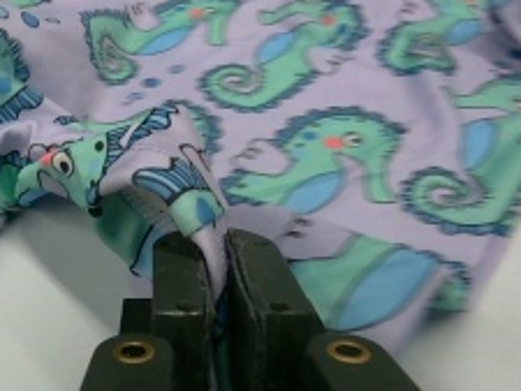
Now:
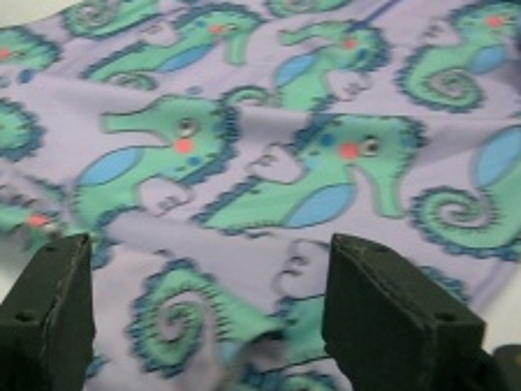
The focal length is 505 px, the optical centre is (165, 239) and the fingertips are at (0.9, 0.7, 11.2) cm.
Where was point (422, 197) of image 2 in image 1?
[412, 181]
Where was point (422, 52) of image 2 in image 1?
[399, 27]
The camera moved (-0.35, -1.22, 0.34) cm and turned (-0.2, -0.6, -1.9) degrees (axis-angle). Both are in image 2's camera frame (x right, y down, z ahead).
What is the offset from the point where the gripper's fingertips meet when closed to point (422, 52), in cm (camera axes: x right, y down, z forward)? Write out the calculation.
Same point in image 1: (399, 27)
Lens distortion: small
With the camera's turn undone = (399, 27) rotated by (0.2, 0.6, 1.9) degrees = (413, 32)
Shift in y = 32 − 52 = -20 px
Pixels from centre = 32 − 239 = -207 px
Depth = (focal length × move down − pixels from centre × move ahead) ÷ shift = (505 × (-1.22) − (-207) × 0.34) ÷ (-20) = (-616.1 − (-70.38)) ÷ (-20) = -545.72 ÷ (-20) = 27.3 cm
Right of the camera ≈ 14.0 cm
Down from the camera ≈ -10.3 cm
Offset = (right, down, depth) − fingertips = (14.0, -10.3, 27.3) − (0.9, 0.7, 11.2) = (13.1, -11.0, 16.1) cm
Between the fingers? no
